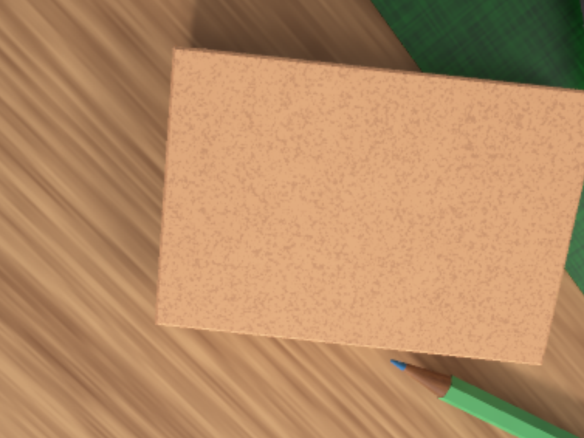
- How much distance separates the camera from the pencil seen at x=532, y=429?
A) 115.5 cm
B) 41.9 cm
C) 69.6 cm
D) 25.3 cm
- D)
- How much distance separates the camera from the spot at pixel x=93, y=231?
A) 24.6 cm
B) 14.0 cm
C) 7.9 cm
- A)
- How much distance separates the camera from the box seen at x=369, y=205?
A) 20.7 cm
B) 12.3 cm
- A)
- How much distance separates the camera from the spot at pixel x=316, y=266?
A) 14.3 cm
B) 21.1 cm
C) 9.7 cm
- B)
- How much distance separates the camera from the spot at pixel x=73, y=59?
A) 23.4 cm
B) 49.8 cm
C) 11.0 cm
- A)
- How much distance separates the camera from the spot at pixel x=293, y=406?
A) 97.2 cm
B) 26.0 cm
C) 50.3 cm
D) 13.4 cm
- B)
